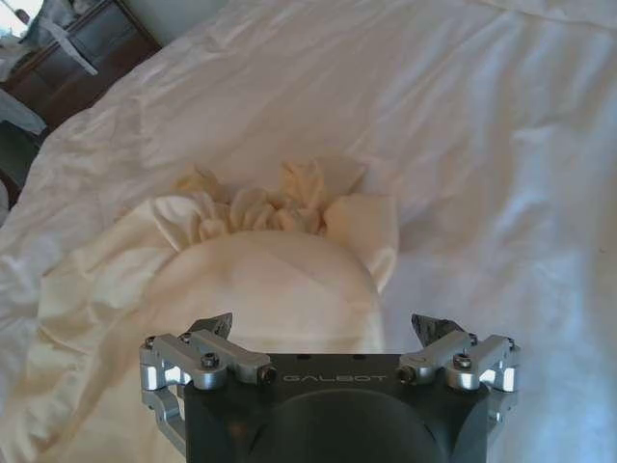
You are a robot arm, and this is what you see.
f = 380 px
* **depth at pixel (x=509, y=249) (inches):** 10.0
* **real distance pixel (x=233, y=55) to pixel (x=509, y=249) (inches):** 30.1
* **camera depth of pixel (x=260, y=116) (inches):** 22.2
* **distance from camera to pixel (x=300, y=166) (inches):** 15.6
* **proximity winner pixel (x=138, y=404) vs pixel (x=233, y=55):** pixel (x=138, y=404)
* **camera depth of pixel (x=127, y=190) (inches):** 26.3
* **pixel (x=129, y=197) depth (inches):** 25.6
